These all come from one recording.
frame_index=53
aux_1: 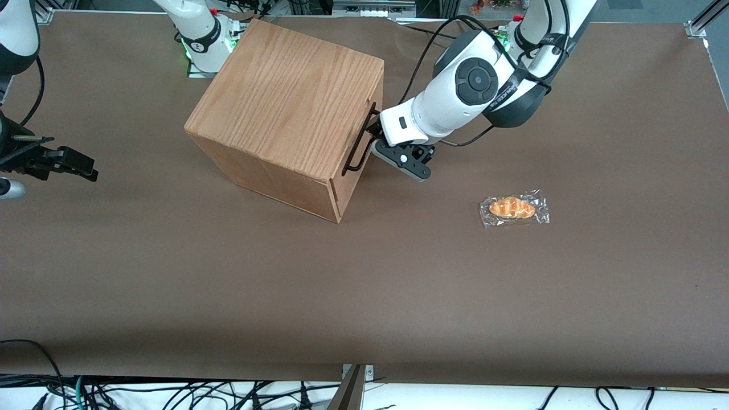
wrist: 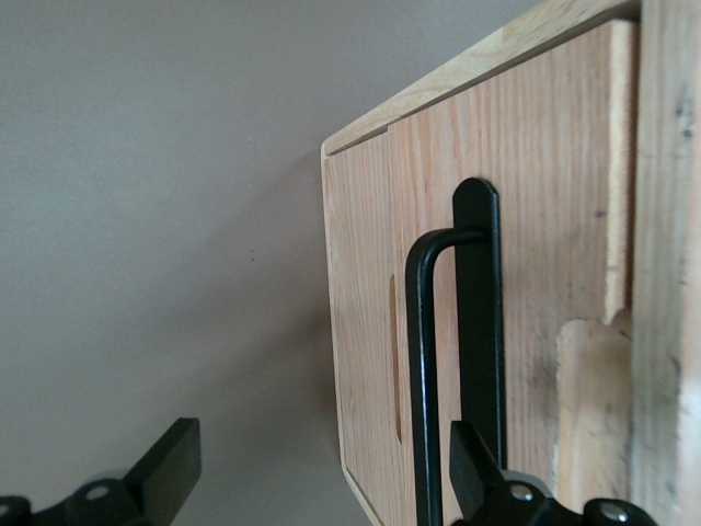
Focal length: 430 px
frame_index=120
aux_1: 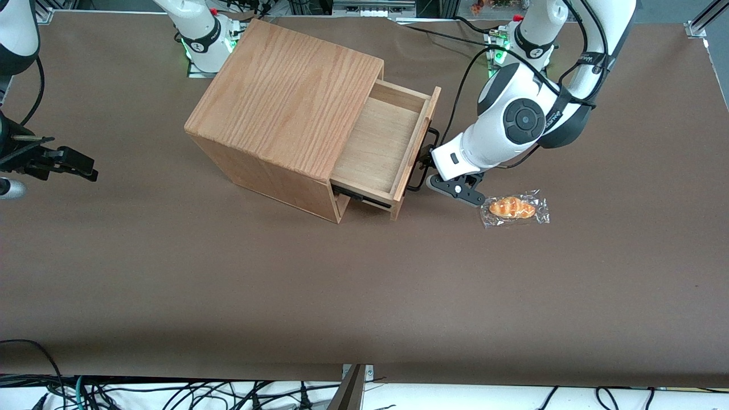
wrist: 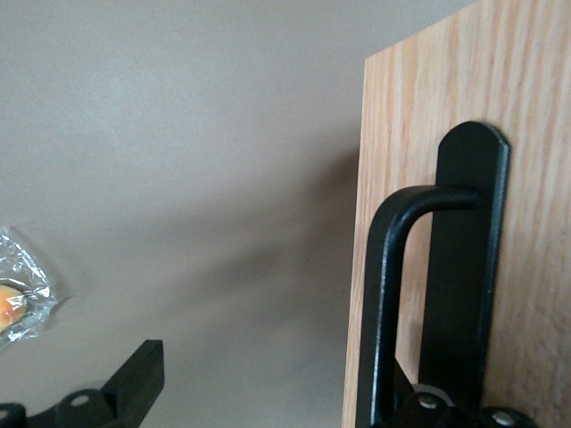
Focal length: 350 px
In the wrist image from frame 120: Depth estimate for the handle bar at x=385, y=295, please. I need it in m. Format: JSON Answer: {"answer_m": 0.104}
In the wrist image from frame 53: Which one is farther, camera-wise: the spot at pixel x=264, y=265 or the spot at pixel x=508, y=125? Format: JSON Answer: {"answer": "spot at pixel x=264, y=265"}
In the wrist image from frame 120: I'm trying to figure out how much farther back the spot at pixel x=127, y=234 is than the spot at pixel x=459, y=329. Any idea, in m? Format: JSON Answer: {"answer_m": 0.202}
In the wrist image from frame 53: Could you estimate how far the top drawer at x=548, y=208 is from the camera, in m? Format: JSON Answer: {"answer_m": 0.134}
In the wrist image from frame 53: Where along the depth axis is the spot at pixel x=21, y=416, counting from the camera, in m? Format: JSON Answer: {"answer_m": 0.337}
